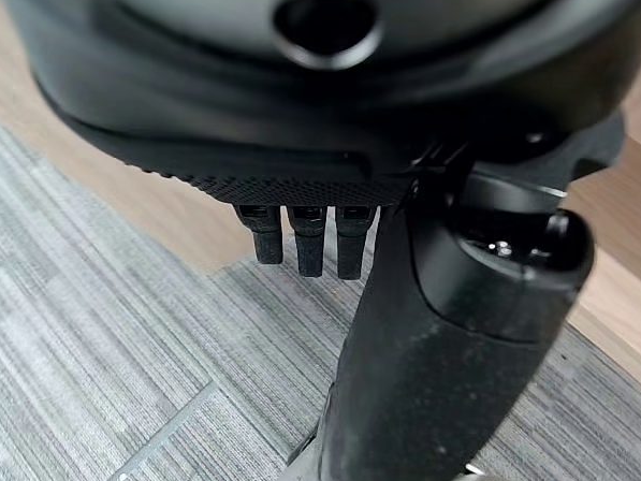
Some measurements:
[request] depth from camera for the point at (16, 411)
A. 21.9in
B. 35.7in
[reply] A
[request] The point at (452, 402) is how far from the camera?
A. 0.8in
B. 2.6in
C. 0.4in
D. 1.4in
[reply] B
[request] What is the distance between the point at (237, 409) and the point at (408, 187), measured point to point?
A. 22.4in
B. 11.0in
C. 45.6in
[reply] A
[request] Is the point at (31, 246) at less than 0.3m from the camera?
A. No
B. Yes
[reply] A
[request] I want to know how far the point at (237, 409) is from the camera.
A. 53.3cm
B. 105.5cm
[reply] A
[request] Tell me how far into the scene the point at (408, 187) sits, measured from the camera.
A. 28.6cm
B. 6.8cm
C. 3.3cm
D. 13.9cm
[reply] B
